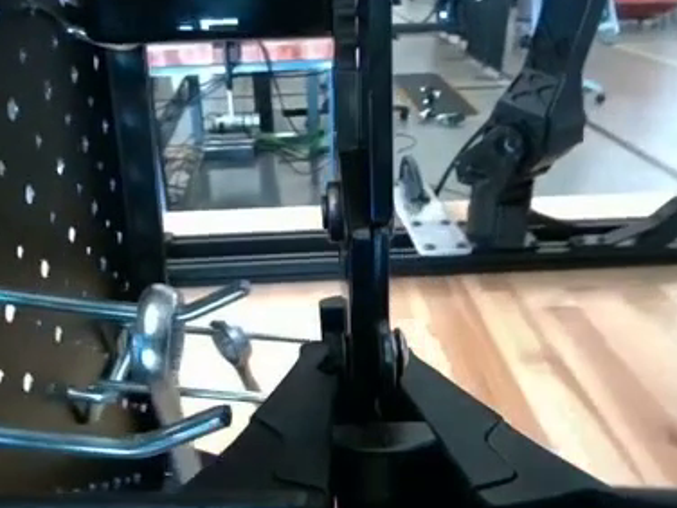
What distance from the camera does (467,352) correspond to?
46.2 cm

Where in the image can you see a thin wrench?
(236, 352)

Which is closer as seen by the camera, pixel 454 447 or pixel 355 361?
pixel 454 447

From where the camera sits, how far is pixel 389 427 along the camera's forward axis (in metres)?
0.076

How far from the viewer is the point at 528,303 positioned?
1.726 feet

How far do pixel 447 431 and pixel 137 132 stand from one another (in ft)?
0.770

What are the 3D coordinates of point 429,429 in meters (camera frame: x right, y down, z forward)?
(0.011, 0.022, 0.072)

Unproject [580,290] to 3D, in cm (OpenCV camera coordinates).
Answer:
(22.2, 3.5, 54.5)

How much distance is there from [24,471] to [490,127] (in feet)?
1.535

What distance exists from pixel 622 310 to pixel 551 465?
19.89 inches

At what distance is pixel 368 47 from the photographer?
8.2cm

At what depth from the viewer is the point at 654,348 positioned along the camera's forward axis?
46.6 centimetres

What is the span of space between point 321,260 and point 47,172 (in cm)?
38.0

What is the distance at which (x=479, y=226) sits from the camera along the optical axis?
57.7 centimetres

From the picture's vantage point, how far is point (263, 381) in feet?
1.416

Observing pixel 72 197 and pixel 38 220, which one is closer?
pixel 38 220

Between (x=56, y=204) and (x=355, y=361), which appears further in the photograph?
(x=56, y=204)

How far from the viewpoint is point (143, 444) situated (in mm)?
104
